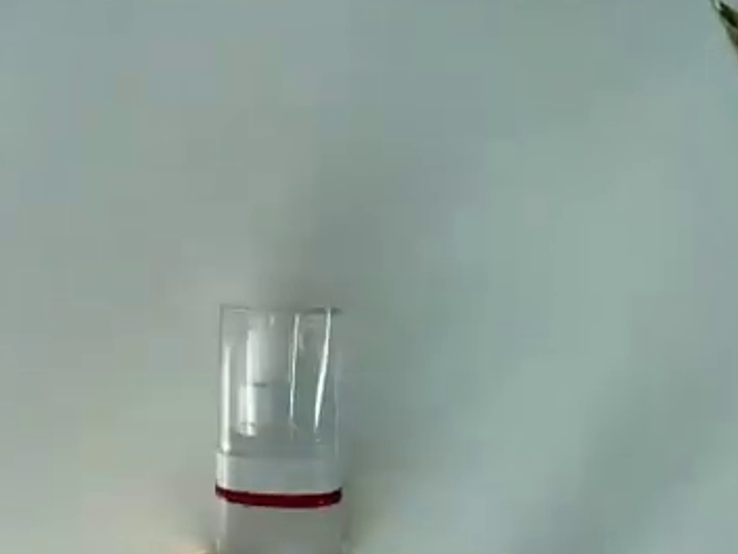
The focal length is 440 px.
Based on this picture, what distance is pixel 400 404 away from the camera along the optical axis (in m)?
0.115

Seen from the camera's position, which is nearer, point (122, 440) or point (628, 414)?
point (122, 440)

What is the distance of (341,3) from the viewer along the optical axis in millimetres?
119

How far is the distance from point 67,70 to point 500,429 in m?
0.167

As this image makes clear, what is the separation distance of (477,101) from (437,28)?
28mm

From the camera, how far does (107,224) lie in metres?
0.100

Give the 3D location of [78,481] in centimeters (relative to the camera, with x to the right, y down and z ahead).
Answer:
(-7.9, 5.5, 9.2)

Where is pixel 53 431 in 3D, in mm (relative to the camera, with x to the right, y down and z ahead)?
(-85, 40, 92)

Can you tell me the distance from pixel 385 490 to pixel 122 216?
0.339 feet

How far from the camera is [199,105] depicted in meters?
0.108

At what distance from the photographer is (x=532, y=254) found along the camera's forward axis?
0.127 m

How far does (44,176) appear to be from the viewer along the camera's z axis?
3.79 inches

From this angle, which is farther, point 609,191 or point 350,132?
point 609,191

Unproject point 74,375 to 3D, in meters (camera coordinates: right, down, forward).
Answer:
(-0.076, 0.024, 0.095)

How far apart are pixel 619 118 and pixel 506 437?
0.124m

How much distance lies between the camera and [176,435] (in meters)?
0.101

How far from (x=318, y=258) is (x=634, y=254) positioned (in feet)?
0.369

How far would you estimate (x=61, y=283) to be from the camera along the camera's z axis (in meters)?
0.096

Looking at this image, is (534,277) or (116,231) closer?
(116,231)

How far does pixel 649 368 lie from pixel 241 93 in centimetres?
16.2

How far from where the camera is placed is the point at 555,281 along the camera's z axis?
129 mm
